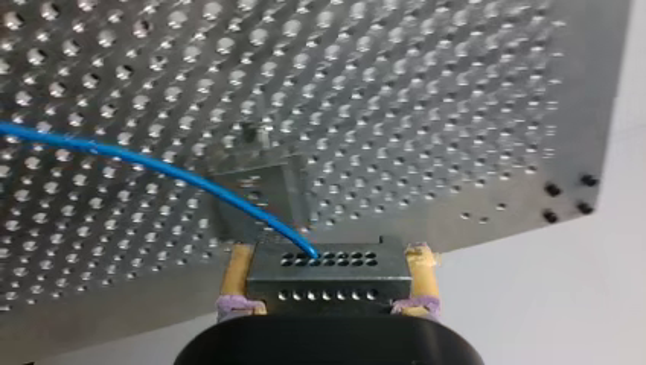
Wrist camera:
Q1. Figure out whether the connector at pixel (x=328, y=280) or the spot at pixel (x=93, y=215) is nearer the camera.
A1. The connector at pixel (x=328, y=280), by the look of it.

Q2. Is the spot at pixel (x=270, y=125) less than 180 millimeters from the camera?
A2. no

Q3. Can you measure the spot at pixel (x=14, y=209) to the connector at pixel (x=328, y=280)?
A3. I'd say 283 millimeters.

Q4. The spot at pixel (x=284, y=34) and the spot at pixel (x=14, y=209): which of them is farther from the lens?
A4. The spot at pixel (x=14, y=209) is the more distant one.

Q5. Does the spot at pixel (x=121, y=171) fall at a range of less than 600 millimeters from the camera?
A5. yes

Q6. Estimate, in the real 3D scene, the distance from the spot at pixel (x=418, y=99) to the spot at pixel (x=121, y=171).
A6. approx 198 millimeters

